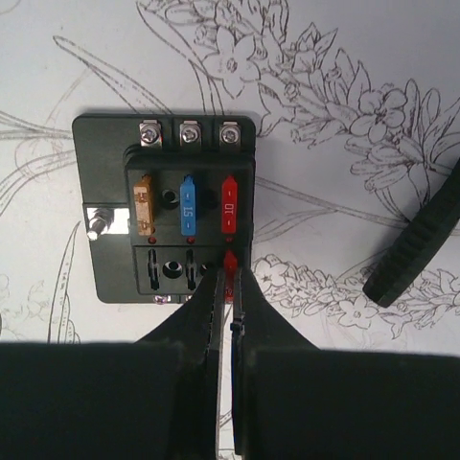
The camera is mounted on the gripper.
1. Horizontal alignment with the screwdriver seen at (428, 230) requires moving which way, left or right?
Horizontally, the screwdriver seen at (428, 230) is offset from the gripper to the right.
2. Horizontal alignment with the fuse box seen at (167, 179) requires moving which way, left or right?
Horizontally, the fuse box seen at (167, 179) is offset from the gripper to the left.
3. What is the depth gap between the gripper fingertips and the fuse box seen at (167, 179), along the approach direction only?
The approach-axis offset between the TCP and the fuse box seen at (167, 179) is 26 millimetres.
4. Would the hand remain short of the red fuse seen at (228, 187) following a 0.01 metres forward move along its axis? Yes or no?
Yes.
